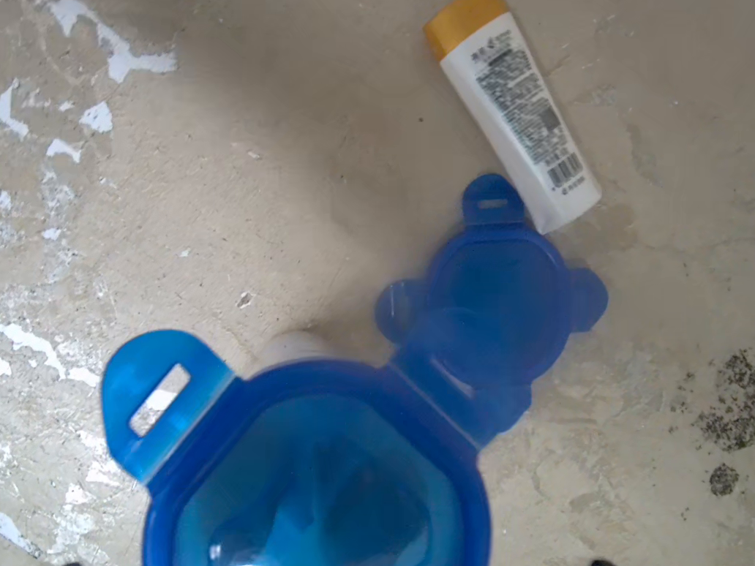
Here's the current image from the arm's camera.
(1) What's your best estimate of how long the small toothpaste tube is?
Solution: about 11.7 centimetres
